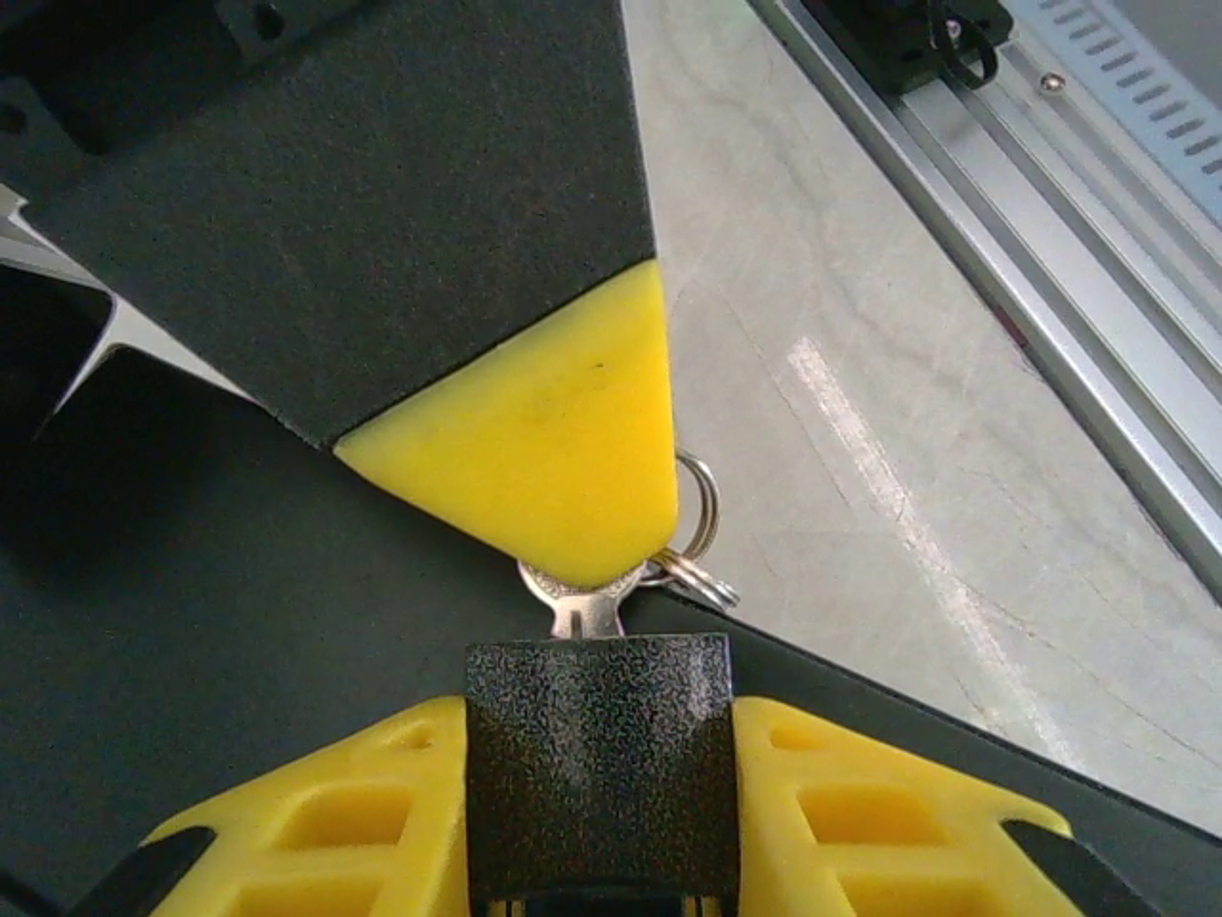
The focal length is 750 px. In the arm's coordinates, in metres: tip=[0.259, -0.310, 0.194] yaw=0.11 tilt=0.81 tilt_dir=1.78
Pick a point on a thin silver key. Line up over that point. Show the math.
Thin silver key: at (587, 612)
Going straight down, the gripper lands at: (606, 744)
Error right in the image ≈ -0.002 m
Error up in the image ≈ 0.016 m
Image right, in the arm's axes = (cos(yaw), sin(yaw)) = (cos(0.11), sin(0.11)) = (0.994, 0.110)
Image up, in the arm's axes = (-sin(yaw), cos(yaw)) = (-0.110, 0.994)
Move = error right * image right + error up * image up = -0.002 * (0.994, 0.110) + 0.016 * (-0.110, 0.994) = (-0.004, 0.016) m
Target = tip + move = (0.259, -0.310) + (-0.004, 0.016) = (0.255, -0.294) m
Length of the move = sqrt((-0.004)^2 + 0.016^2) = 0.016 m
Lined up to begin with (within 0.02 m)? 0.016 < 0.02, so yes
